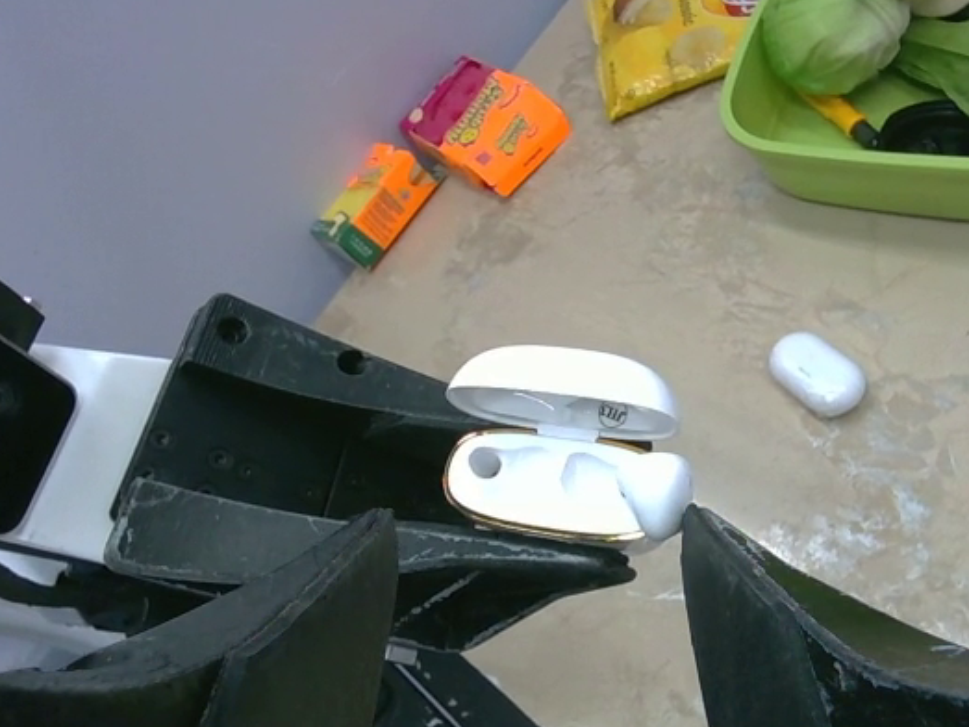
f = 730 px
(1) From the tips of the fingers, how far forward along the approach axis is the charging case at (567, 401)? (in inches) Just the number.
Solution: 1.0
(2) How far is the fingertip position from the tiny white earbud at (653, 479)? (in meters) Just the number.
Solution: 0.026
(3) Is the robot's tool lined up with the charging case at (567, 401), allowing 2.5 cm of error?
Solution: Yes.
